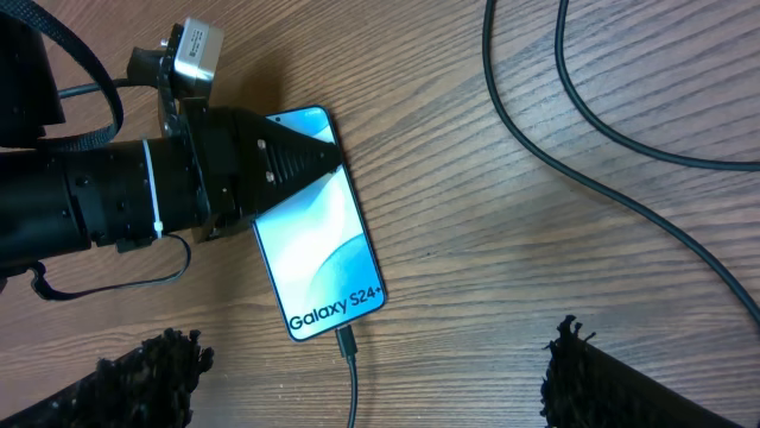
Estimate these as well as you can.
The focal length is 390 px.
To center on the phone, the arm must translate left.
